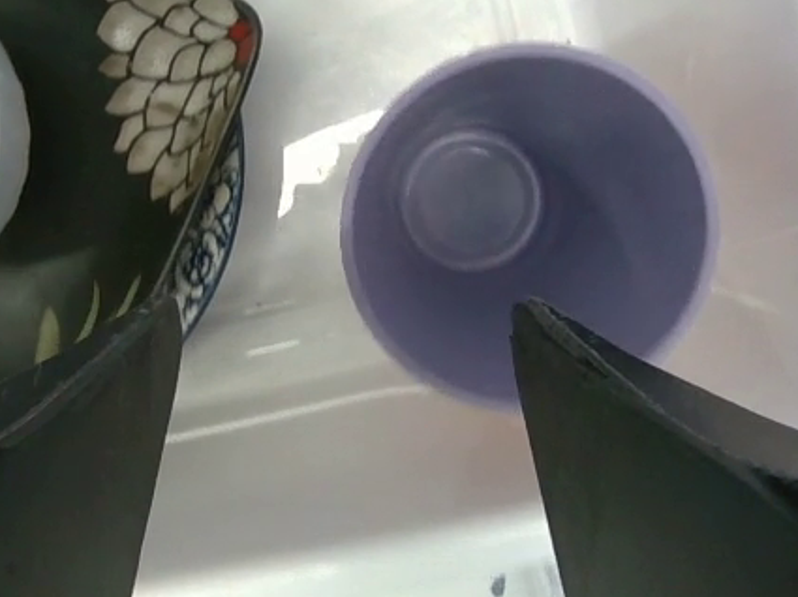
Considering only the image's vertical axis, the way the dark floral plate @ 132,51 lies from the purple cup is up.
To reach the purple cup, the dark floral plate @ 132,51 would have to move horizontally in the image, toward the right.
